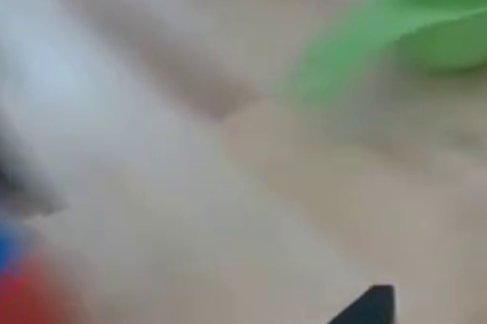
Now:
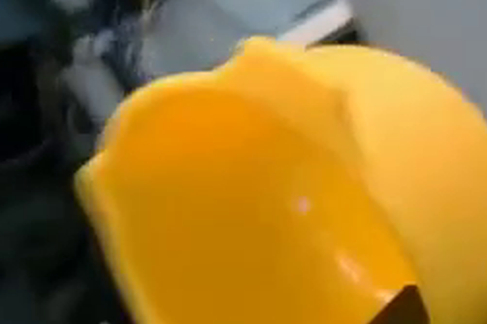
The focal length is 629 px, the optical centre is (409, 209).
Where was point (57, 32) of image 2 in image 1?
moved
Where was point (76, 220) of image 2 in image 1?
out of view
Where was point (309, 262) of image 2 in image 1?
out of view
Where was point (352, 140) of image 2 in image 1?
out of view
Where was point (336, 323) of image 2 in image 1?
out of view
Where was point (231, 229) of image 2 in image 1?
out of view
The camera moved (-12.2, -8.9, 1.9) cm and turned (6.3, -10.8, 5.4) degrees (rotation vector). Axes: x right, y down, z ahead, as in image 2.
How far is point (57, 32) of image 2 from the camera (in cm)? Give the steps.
Same point in image 1: it moved, so can't triangulate
Estimated depth ≈ 14.6 cm
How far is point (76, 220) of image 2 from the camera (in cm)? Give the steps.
Same point in image 1: out of view, so can't triangulate
Estimated depth ≈ 16.9 cm
